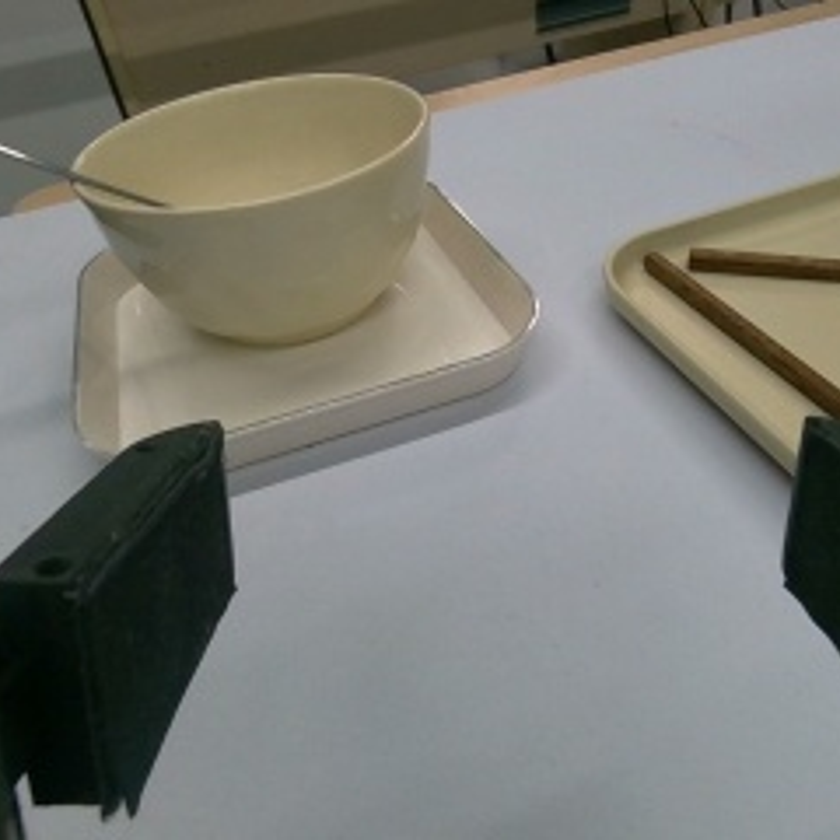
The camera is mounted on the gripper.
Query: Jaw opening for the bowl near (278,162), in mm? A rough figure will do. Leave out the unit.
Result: 103
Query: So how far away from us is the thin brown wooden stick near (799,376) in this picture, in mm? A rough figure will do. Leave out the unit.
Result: 221
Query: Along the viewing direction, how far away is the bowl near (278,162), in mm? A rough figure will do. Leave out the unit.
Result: 308
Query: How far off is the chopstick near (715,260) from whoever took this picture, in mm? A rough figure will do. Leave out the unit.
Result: 276
